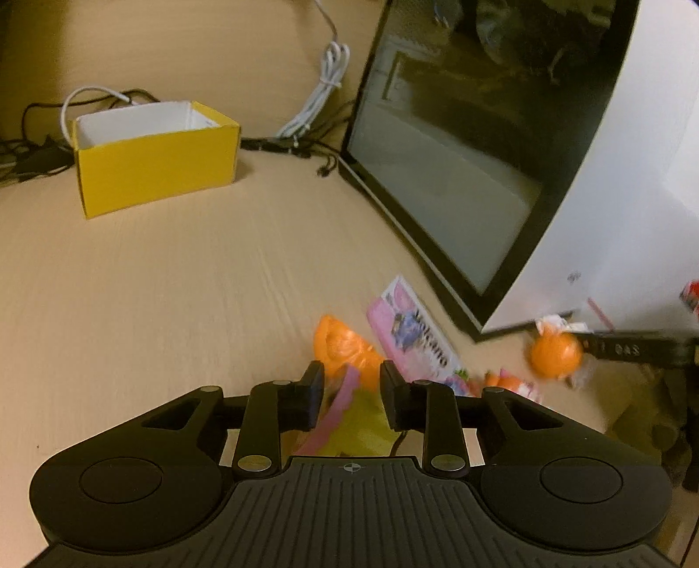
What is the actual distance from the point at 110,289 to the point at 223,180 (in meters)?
0.211

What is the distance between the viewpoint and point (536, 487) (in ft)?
0.153

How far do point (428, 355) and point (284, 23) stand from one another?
1.517ft

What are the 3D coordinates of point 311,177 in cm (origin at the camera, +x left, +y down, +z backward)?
(5.7, -15.8, -47.0)

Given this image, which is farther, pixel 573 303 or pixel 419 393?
pixel 573 303

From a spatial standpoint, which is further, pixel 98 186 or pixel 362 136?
pixel 362 136

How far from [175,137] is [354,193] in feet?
0.868

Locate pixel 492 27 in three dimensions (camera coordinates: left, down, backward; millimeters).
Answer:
(-138, -252, -225)

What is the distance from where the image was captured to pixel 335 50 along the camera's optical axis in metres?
0.393

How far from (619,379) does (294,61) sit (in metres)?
0.623

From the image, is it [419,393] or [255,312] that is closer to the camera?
[419,393]

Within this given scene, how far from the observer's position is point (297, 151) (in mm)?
512

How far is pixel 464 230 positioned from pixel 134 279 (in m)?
0.290

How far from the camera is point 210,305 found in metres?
0.238

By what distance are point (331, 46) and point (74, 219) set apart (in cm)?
40.9

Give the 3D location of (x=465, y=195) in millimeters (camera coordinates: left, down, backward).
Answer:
(-106, -82, -283)

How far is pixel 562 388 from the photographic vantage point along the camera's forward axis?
26.6 cm

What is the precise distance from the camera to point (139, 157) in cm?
26.8

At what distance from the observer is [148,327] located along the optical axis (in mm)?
205

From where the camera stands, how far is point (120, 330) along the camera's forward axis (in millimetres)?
194

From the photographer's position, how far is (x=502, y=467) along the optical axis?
5.4 centimetres

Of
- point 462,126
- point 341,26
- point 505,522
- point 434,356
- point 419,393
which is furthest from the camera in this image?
point 341,26

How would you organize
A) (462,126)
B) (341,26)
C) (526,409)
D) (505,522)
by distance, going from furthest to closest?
(341,26) → (462,126) → (526,409) → (505,522)
